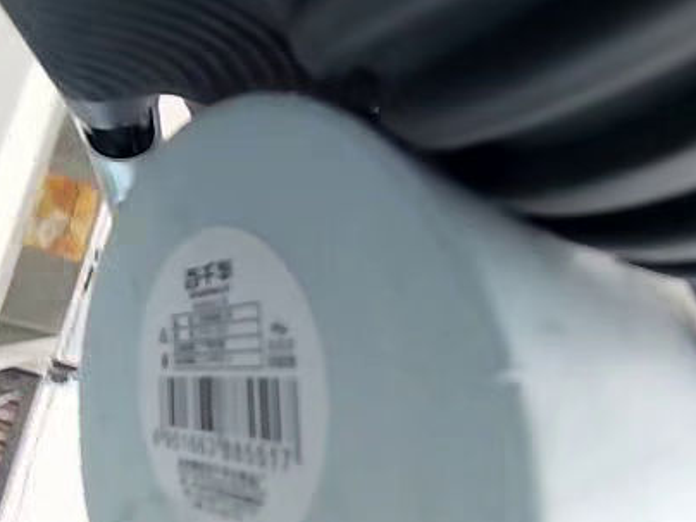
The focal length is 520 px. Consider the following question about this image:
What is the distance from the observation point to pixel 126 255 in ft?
0.30

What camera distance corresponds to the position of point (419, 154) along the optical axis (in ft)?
0.21

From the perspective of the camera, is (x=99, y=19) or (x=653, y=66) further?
(x=99, y=19)

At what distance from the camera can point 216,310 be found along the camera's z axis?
0.258 feet

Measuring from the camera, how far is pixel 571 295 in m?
0.06

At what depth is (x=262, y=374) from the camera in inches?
2.87

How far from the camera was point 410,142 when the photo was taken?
0.209ft

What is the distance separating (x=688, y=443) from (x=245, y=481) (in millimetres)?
60

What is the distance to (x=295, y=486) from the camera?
0.225ft

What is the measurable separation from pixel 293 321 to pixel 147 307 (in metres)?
0.03

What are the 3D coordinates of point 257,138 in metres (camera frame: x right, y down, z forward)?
(-0.013, -0.017, 0.073)

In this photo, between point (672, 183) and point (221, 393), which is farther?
point (221, 393)

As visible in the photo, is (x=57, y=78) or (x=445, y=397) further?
(x=57, y=78)

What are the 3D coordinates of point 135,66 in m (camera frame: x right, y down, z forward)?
(-0.034, -0.031, 0.083)

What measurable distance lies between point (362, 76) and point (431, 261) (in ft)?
0.08

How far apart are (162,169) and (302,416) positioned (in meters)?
0.05

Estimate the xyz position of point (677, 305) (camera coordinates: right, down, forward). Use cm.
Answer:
(4.7, 0.6, 7.6)

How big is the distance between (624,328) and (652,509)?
0.02 metres

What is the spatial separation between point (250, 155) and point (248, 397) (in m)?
0.04

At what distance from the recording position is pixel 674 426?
0.228 feet

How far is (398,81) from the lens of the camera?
2.43 inches
